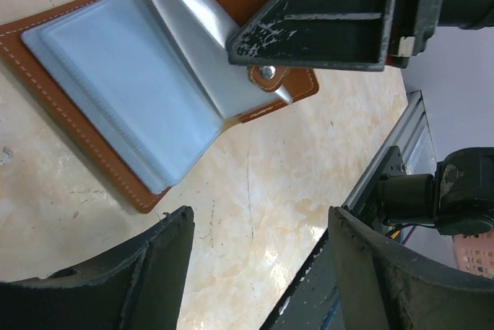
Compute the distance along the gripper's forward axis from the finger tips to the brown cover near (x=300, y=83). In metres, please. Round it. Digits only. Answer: 0.08
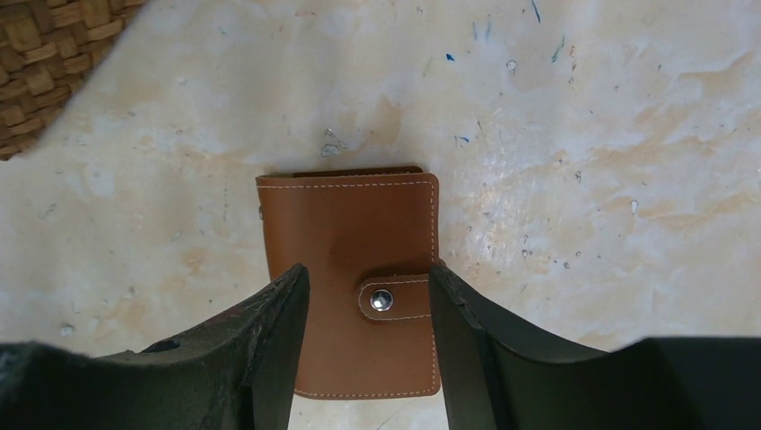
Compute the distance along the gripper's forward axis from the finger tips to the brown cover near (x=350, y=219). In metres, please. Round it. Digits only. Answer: 0.02
